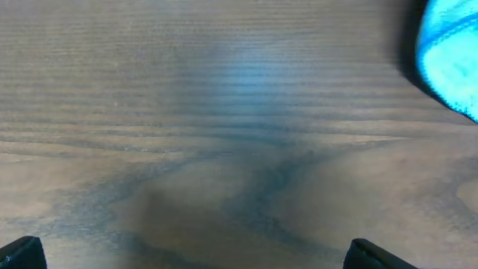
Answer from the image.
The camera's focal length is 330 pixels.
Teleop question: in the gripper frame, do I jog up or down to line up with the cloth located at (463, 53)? It's up in the gripper's frame.
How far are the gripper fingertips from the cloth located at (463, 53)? Distance is 22.7 centimeters.
